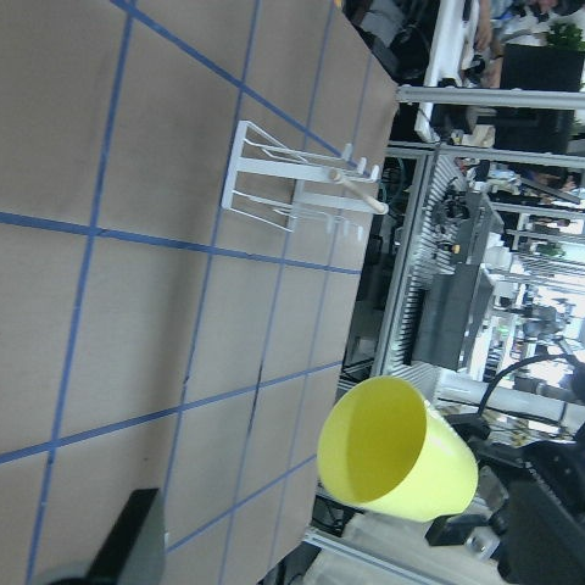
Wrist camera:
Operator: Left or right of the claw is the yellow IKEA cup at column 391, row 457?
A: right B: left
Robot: A
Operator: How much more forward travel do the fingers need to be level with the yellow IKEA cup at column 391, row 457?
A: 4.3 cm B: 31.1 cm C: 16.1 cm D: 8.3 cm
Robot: C
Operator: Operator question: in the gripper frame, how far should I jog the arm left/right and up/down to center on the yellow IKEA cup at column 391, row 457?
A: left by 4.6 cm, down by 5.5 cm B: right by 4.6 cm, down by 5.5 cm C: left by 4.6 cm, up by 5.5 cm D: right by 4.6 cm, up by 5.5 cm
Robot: B
